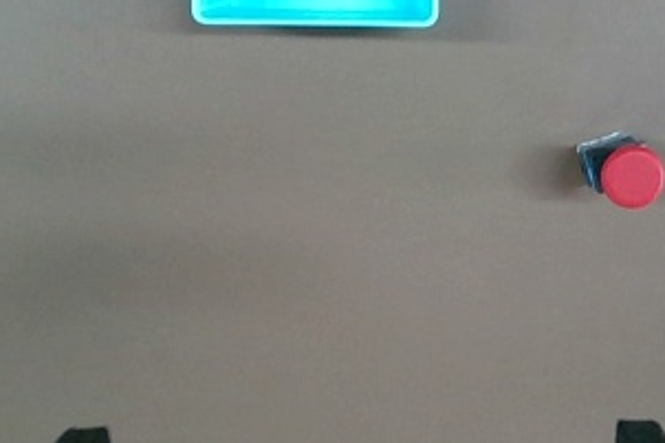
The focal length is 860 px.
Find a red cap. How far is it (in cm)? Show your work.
Position in the image: (633, 173)
Endpoints: (633, 144), (633, 208)
Apparent size = 208 - 144 = 64 px
Actual size ≈ 3.8 cm
Depth = focal length × actual size / apparent size = 860 × 3.8 / 64 = 51.1 cm
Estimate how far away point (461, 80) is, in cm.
57.8
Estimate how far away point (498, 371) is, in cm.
60.3
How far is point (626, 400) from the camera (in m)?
0.61
